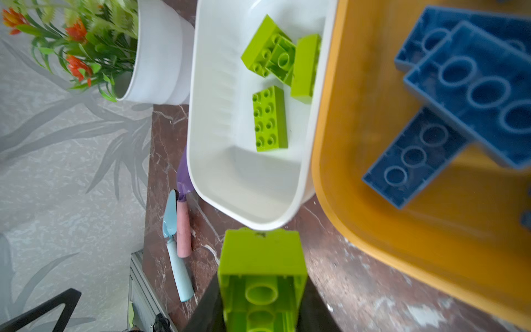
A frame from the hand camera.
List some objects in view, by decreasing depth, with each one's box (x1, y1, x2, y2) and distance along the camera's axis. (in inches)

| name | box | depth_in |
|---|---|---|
| light blue toy trowel | [162, 190, 194, 302] | 13.7 |
| white plastic bin | [187, 0, 337, 230] | 9.2 |
| white flower pot | [115, 0, 194, 105] | 8.8 |
| artificial flower plant | [2, 0, 138, 102] | 7.8 |
| orange plastic bin | [312, 0, 531, 330] | 4.8 |
| blue toy brick | [363, 107, 469, 209] | 4.7 |

